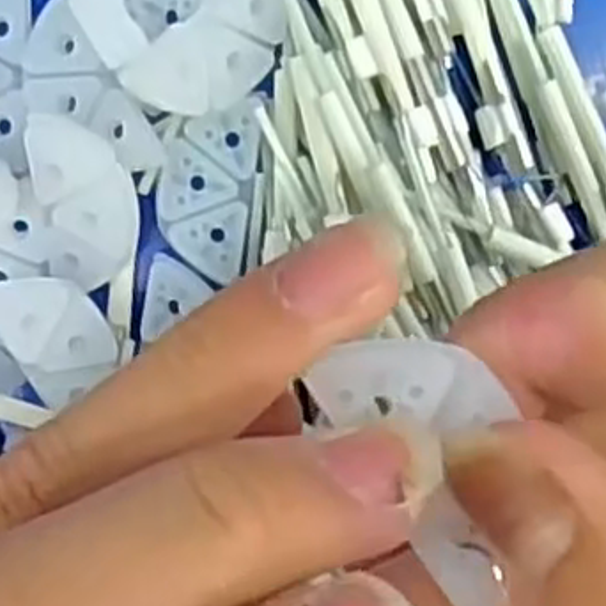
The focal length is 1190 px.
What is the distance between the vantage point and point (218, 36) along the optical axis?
0.762 ft

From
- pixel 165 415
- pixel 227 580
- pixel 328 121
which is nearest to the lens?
pixel 227 580

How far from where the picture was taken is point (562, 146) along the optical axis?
0.802 ft

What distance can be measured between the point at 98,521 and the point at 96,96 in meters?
0.139

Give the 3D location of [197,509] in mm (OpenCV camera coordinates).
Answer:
(-10, 20, 117)

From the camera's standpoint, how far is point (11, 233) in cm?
24.4

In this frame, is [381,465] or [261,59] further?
[261,59]

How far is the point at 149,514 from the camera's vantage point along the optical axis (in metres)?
0.117

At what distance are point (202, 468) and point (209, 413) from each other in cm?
1.8

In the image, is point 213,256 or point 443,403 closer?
point 443,403

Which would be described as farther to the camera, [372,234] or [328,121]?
[328,121]

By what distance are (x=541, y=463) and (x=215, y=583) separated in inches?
1.59

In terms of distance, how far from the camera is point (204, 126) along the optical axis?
0.244 metres

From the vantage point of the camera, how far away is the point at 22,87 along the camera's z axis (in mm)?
241

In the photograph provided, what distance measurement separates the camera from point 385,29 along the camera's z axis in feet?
0.774

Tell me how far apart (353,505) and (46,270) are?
5.27 inches

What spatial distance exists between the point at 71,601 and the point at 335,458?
33 millimetres

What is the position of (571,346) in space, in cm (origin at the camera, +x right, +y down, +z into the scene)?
(3.2, 0.5, 14.4)

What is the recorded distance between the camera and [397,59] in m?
0.236

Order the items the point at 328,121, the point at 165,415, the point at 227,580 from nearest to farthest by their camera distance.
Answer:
the point at 227,580
the point at 165,415
the point at 328,121

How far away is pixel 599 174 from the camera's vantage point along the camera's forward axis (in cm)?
24.4

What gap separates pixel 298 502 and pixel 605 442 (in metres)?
0.051

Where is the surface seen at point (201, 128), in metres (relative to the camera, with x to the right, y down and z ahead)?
(-0.021, -0.036, 0.245)
